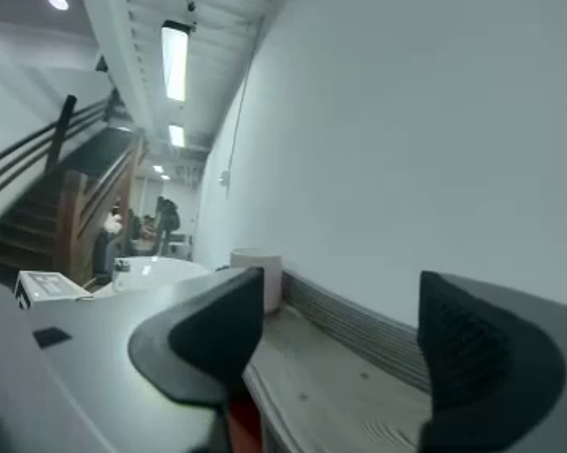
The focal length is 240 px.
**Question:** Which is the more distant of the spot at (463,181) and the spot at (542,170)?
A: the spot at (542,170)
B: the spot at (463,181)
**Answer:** B: the spot at (463,181)

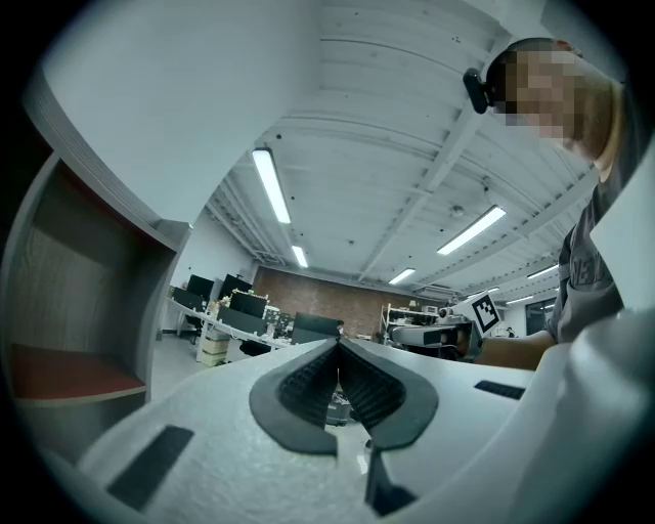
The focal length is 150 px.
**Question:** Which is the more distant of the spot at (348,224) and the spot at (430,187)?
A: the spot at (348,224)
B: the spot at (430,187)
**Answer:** A: the spot at (348,224)

